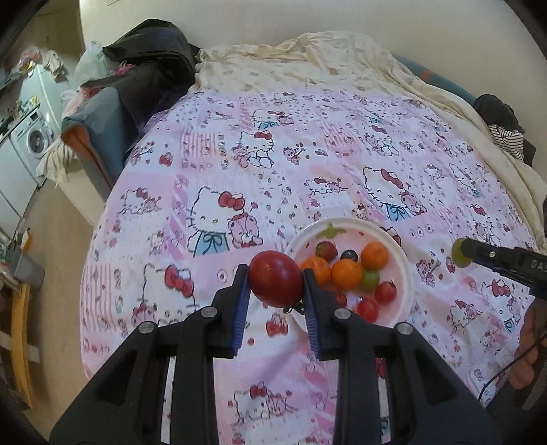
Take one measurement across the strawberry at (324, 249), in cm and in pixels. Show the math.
True size ≈ 3.4 cm
Edge pixels: (316, 245), (337, 256)
Apparent size = √((337 − 316)² + (256 − 245)²) = 24 px
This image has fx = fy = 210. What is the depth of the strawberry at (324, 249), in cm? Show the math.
Depth = focal length × true size / apparent size = 210 × 3.4 / 24 = 29.8 cm
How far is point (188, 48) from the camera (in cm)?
81.3
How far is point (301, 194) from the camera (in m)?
0.356
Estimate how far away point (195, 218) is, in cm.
31.2
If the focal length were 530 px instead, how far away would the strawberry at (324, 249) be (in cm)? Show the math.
Depth = focal length × true size / apparent size = 530 × 3.4 / 24 = 75.1 cm
